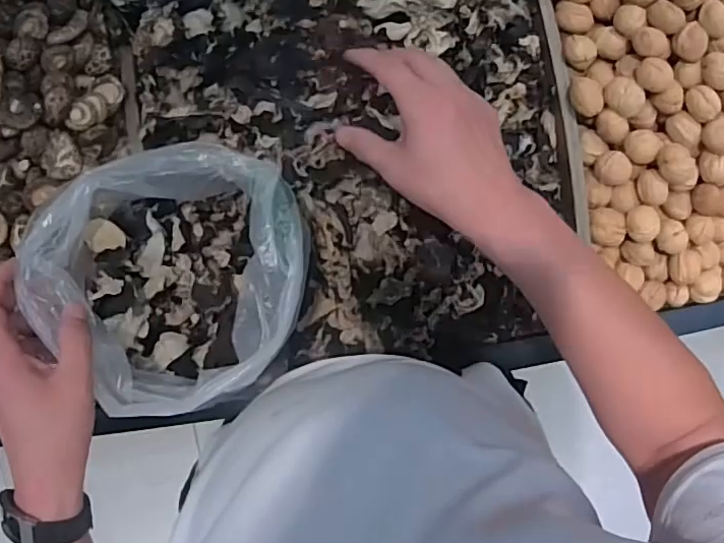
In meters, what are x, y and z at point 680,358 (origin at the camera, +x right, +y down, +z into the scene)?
(0.218, 0.055, 0.384)

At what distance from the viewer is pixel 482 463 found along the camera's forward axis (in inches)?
13.53

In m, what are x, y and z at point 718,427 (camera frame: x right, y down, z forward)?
(0.251, 0.103, 0.375)

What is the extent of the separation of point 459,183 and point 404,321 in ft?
0.764

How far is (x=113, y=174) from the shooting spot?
0.403 meters

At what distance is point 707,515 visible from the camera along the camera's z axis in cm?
28.2

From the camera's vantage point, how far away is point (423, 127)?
1.351 feet

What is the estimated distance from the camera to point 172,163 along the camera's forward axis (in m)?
0.410

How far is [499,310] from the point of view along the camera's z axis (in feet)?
2.046

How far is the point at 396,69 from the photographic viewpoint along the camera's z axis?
0.420 meters

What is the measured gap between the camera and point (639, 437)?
1.288ft

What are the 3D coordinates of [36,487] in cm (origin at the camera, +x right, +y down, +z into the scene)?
(-20.4, 13.4, 33.6)

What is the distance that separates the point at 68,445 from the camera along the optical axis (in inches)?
13.44

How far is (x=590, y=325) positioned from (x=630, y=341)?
3.0 centimetres

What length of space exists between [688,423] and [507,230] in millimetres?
184
